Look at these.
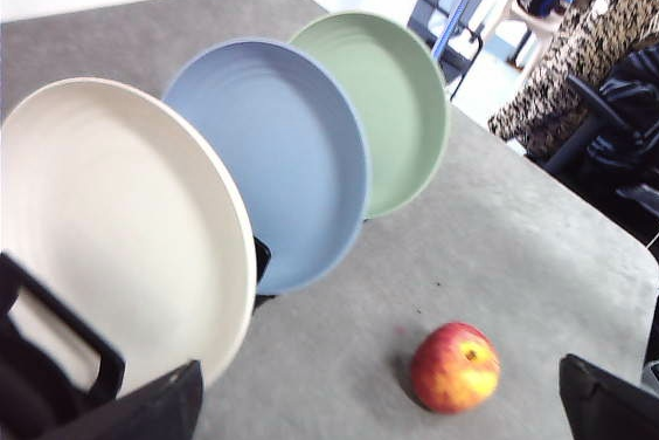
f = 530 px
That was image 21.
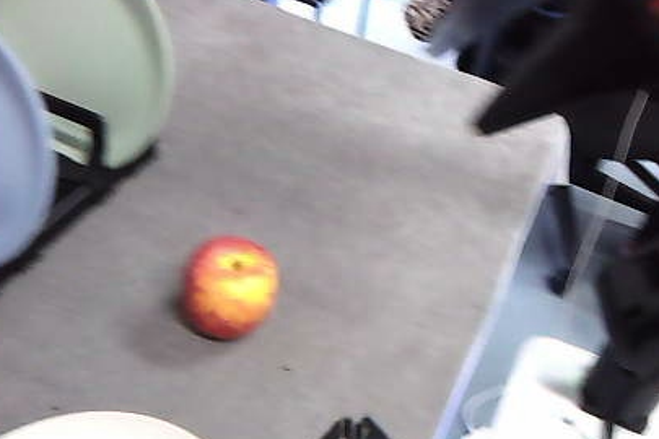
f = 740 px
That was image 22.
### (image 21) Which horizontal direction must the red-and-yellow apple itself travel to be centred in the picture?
left

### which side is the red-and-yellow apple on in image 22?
left

